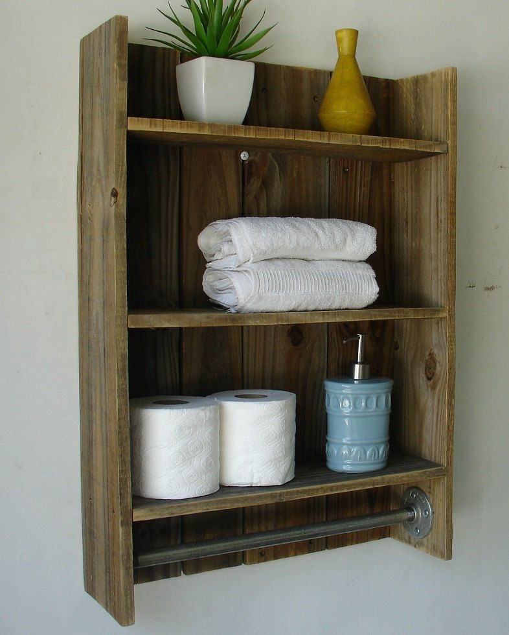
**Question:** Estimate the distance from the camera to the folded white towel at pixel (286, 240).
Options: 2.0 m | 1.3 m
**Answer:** 1.3 m

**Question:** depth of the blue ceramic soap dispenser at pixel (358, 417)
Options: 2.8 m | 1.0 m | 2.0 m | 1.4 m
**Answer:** 1.4 m

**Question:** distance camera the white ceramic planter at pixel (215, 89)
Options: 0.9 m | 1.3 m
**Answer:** 1.3 m

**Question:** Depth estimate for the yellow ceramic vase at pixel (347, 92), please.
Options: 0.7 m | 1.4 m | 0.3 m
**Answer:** 1.4 m

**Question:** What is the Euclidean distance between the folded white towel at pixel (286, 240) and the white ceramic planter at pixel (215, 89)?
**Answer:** 0.2 m

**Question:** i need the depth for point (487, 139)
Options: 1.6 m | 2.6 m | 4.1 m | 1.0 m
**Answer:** 1.6 m

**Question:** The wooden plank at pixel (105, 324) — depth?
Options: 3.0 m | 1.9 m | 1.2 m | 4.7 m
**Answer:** 1.2 m

